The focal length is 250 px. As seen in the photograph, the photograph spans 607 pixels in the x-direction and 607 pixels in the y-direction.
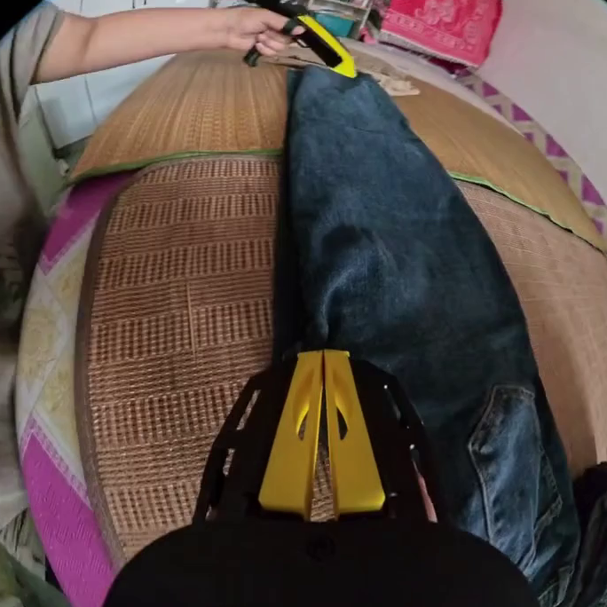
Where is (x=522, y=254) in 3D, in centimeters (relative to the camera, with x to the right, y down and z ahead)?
(42.1, -12.1, 38.3)

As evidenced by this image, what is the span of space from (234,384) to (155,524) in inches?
5.19

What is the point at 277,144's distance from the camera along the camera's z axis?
0.352 meters

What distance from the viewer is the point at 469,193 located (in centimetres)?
41.5

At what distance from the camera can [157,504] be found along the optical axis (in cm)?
13.4

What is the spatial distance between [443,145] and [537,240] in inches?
12.37

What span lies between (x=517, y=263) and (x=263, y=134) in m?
0.485

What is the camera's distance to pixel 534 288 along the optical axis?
0.347m

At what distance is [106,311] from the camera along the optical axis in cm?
19.5

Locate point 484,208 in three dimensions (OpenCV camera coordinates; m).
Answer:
(0.347, -0.208, 0.411)

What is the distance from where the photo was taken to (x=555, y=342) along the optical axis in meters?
0.303

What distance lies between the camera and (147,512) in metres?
0.129

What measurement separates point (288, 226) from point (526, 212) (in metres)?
0.649

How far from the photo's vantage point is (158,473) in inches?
5.79

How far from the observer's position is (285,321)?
21.1cm

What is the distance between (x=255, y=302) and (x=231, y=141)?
0.280 metres

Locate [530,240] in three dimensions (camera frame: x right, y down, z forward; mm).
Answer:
(493, -171, 422)
